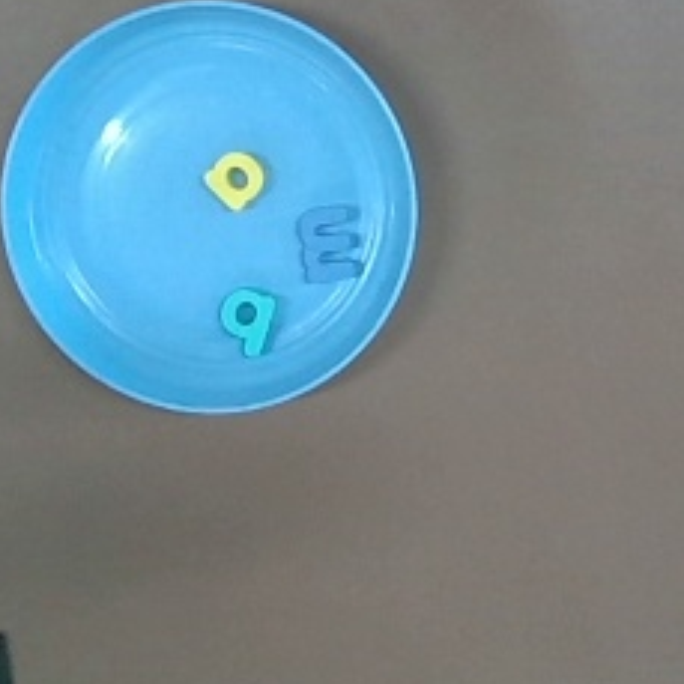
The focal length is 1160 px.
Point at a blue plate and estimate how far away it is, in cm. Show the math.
Position in the image: (207, 186)
Endpoints: (1, 206), (416, 206)
Apparent size = 416 − 1 = 415 px
Real size ≈ 19.7 cm
Depth = focal length × real size / apparent size = 1160 × 19.7 / 415 = 55.1 cm
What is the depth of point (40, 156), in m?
0.551
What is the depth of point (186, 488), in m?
0.590
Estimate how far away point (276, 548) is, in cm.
59.4
